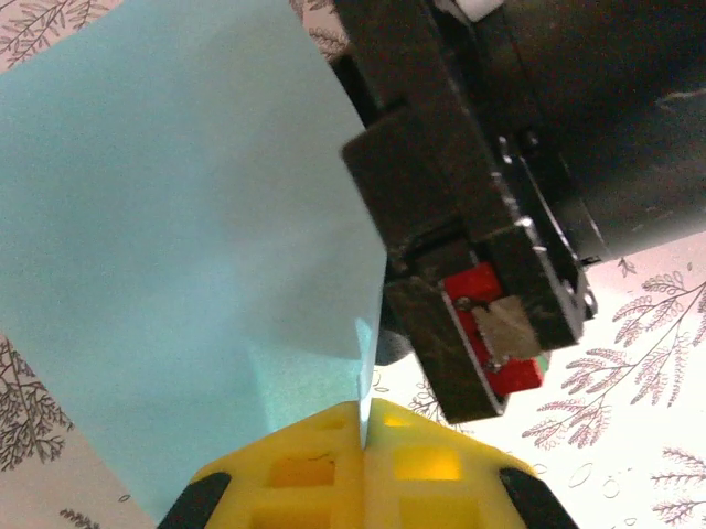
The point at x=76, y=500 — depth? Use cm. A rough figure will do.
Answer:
13
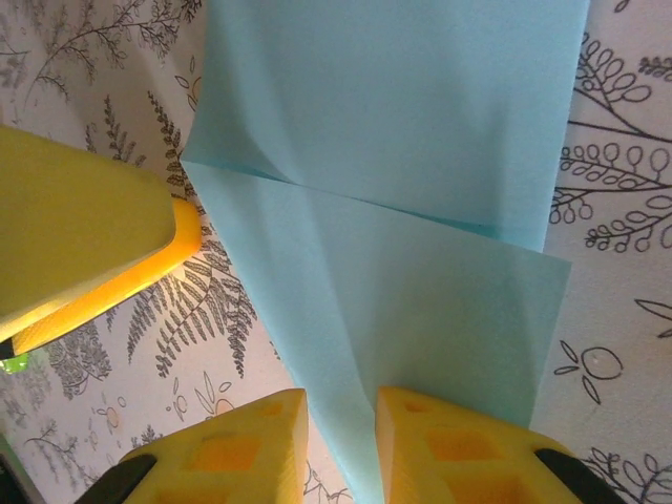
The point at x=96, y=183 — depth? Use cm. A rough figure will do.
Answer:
7
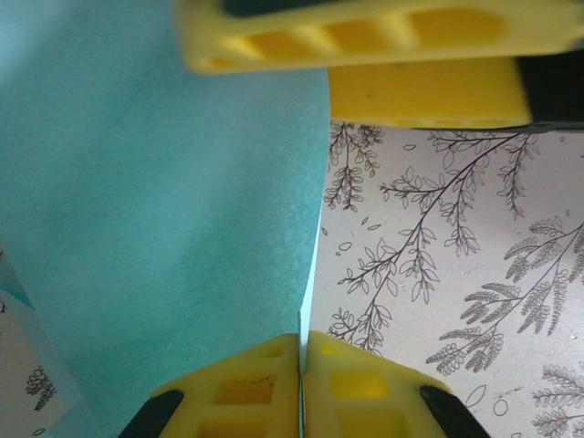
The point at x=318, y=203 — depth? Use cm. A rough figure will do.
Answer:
13
